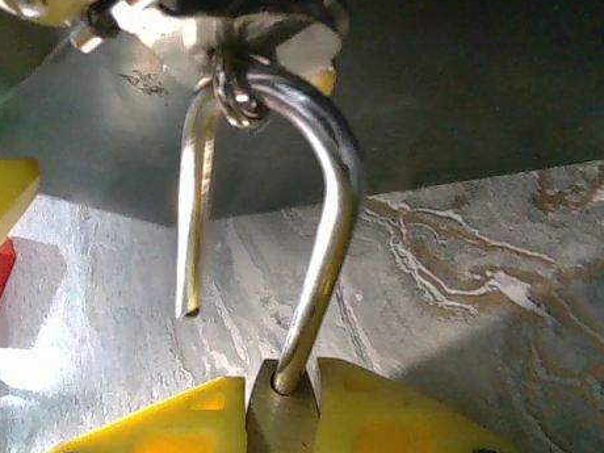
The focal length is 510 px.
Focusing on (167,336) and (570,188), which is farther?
(167,336)

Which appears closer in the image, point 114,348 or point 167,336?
point 167,336

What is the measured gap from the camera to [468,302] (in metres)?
0.092

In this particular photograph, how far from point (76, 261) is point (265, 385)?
16.2cm

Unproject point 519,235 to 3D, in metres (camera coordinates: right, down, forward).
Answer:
(0.036, 0.001, 0.088)

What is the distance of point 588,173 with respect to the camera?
3.25 inches

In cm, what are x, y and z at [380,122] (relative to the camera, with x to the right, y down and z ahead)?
(1.2, -1.6, 8.1)

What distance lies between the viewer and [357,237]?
0.112 metres

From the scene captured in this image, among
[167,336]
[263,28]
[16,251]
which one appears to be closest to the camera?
[263,28]

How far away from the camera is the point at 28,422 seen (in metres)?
0.214

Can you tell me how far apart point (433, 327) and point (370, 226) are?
25 millimetres

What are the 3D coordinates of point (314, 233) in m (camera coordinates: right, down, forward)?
(0.003, 0.001, 0.122)

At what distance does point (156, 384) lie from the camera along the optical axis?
15.3cm

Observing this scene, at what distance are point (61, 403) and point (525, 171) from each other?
0.613 feet

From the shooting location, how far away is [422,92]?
7.2cm

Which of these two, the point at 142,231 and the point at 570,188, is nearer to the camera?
the point at 570,188

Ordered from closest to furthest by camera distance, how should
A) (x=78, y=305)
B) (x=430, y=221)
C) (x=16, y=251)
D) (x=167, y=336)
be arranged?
(x=430, y=221)
(x=167, y=336)
(x=78, y=305)
(x=16, y=251)

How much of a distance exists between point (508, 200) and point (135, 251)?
0.433ft

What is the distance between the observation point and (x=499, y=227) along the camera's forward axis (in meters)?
0.091

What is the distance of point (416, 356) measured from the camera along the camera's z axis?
9.6 centimetres

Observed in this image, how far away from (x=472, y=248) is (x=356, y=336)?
0.030 metres

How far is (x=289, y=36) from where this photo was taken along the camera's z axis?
57 millimetres
